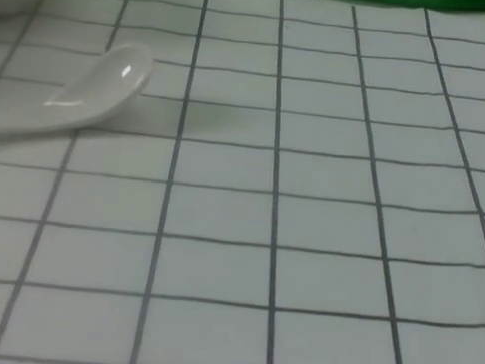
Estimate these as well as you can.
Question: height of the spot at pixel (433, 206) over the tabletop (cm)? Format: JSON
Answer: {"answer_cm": 0}

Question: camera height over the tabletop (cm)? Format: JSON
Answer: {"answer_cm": 23}

